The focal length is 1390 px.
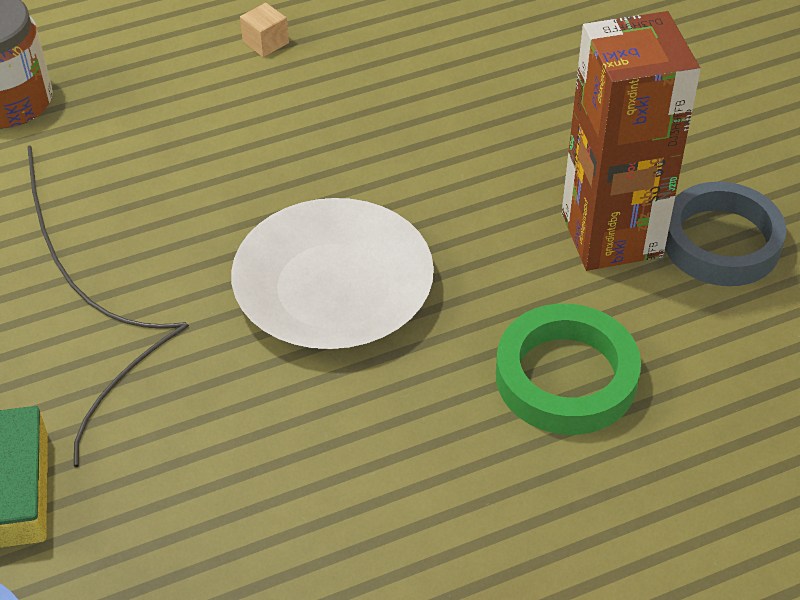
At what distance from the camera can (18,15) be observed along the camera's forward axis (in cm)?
123.5

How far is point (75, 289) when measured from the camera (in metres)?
1.151

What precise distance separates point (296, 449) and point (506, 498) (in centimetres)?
16.2

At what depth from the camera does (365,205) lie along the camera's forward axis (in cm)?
118.5

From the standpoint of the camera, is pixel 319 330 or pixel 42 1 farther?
pixel 42 1

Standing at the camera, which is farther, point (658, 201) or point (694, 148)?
point (694, 148)

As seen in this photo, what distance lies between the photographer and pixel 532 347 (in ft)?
3.639

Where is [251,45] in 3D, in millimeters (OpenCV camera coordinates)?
(-144, -247, 1352)

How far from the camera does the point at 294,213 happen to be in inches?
46.54

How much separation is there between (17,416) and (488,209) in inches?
17.16

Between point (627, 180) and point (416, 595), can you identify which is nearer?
point (416, 595)

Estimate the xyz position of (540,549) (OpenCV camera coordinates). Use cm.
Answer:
(10.0, 17.7, 99.1)

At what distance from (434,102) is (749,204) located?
30.7 cm

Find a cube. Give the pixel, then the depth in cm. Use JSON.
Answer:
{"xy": [264, 29], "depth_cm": 132.6}

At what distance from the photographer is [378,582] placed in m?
0.975

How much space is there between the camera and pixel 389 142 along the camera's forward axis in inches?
49.93

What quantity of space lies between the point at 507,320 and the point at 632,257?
0.406 feet

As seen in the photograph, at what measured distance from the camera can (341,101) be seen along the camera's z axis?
1305 millimetres
